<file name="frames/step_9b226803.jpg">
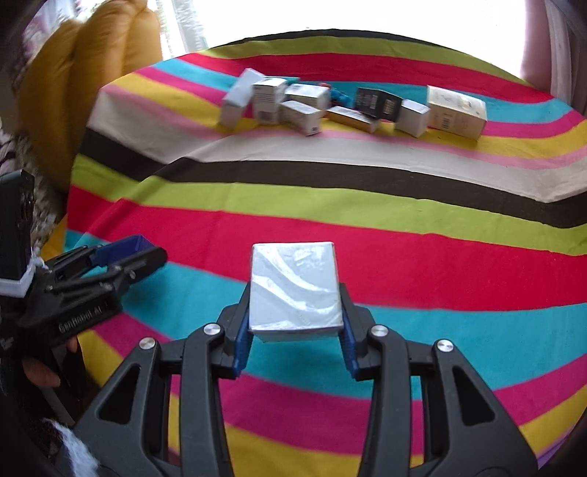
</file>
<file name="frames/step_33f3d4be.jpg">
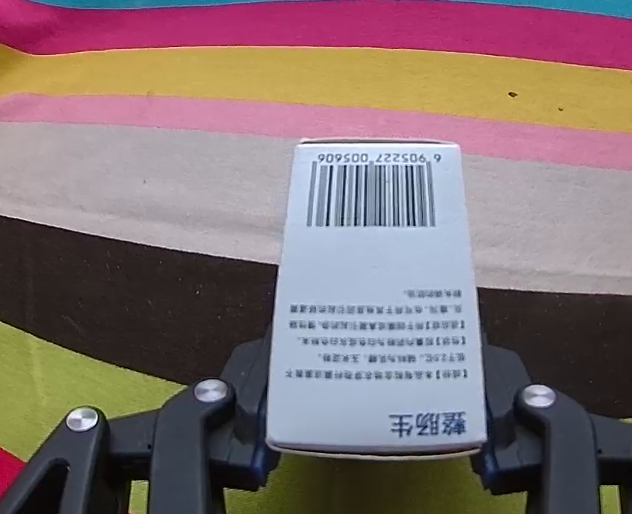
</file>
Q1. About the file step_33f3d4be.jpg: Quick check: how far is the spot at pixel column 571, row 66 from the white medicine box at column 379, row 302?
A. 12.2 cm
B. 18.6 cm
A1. B

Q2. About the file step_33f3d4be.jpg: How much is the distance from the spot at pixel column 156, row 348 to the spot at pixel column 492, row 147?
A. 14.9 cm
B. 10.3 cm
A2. A

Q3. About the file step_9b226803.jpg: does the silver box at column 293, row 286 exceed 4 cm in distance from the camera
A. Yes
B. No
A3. A

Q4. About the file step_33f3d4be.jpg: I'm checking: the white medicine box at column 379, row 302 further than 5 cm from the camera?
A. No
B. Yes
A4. B

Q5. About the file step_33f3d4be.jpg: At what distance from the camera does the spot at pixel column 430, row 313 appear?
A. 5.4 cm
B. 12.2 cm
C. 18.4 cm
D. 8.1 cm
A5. D

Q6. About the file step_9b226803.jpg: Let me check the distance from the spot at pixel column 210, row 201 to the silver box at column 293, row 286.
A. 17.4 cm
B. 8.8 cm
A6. A

